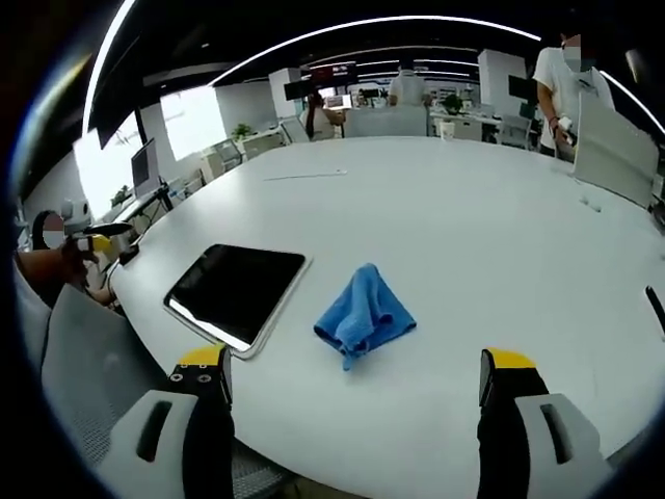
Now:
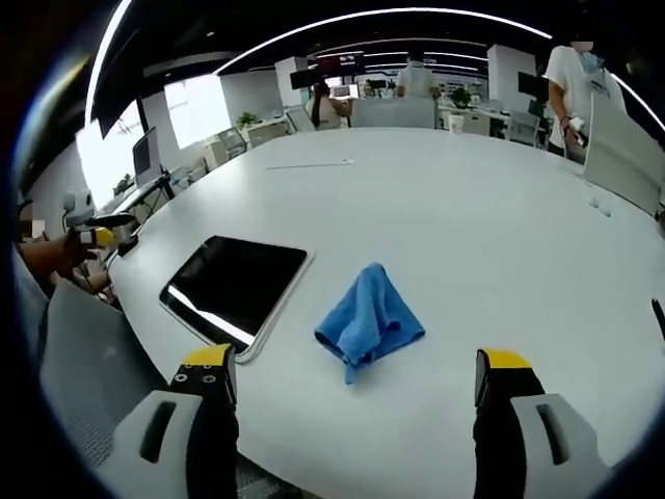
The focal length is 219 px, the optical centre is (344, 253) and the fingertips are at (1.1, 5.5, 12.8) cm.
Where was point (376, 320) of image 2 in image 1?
[370, 313]
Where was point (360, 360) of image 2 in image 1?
[355, 347]
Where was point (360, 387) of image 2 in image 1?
[357, 374]
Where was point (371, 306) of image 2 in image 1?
[365, 301]
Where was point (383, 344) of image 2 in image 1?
[378, 335]
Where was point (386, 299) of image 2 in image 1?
[379, 295]
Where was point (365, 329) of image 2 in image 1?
[359, 320]
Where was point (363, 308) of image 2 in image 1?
[358, 303]
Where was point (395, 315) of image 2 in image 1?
[387, 309]
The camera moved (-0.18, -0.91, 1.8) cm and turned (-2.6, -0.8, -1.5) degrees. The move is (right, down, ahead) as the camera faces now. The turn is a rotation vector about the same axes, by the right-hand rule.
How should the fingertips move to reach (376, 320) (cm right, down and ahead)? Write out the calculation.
Same point in image 1: (370, 313)
Lens distortion: small
With the camera's turn undone = (370, 313) rotated by (2.6, 0.8, 1.5) degrees = (371, 303)
Disparity in y = 303 - 320 = -17 px
Pixels from centre = 303 - 253 = 50 px
Depth = (focal length * move down - pixels from centre * move ahead) / disparity = (219 * (-0.91) - 50 * 1.8) / (-17) = (-199.29 - 90) / (-17) = -289.29 / (-17) = 17.0 cm
Right of the camera ~ 2.6 cm
Down from the camera ~ 5.5 cm
Offset = (right, down, depth) - fingertips = (2.6, 5.5, 17.0) - (1.1, 5.5, 12.8) = (1.5, 0.0, 4.2) cm
Would closing now pinch that exact spot? no
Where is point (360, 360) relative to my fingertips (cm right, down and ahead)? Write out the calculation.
Same point in image 1: (355, 347)
Lens distortion: too large to triangulate
Estimated depth ~ 14.0 cm
Right of the camera ~ 1.1 cm
Down from the camera ~ 7.5 cm
Offset = (right, down, depth) - fingertips = (1.1, 7.5, 14.0) - (1.1, 5.5, 12.8) = (0.0, 2.0, 1.2) cm
Would closing now pinch that exact spot? no
